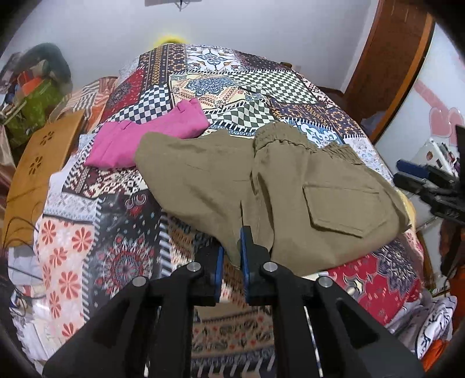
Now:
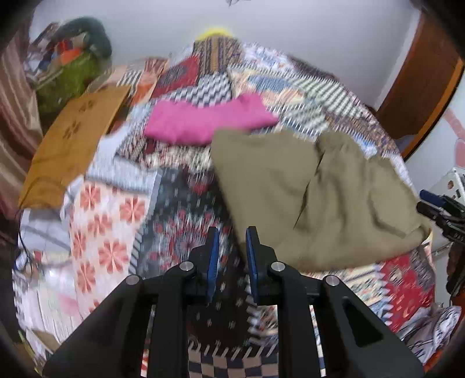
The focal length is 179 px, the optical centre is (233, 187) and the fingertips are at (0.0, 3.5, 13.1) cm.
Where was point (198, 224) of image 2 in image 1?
[132, 248]
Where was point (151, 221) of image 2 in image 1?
[94, 249]
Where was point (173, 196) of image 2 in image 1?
[113, 223]
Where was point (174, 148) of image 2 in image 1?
[114, 173]
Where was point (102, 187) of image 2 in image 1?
[56, 221]
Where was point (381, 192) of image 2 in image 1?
[320, 188]
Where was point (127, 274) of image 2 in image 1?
[81, 299]
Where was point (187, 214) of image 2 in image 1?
[123, 239]
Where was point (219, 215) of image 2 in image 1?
[148, 238]
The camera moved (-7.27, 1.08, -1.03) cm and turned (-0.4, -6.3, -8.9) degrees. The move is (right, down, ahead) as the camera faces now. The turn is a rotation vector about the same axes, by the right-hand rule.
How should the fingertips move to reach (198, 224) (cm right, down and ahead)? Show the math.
In image 1: (132, 248)
Lens distortion: too large to triangulate
Depth by eye ≈ 21.7 cm
Right of the camera ≈ -4.4 cm
Down from the camera ≈ 4.6 cm
From the fingertips = (right, down, depth) − fingertips = (-4.4, 4.6, 21.7) − (0.0, 3.5, 13.1) = (-4.4, 1.1, 8.6) cm
Would the fingertips close on that exact spot? no
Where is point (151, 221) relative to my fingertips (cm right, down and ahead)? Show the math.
In image 1: (94, 249)
Lens distortion: too large to triangulate
Depth by eye ≈ 20.9 cm
Right of the camera ≈ -10.5 cm
Down from the camera ≈ 4.3 cm
From the fingertips = (right, down, depth) − fingertips = (-10.5, 4.3, 20.9) − (0.0, 3.5, 13.1) = (-10.5, 0.8, 7.8) cm
Would the fingertips close on that exact spot? no
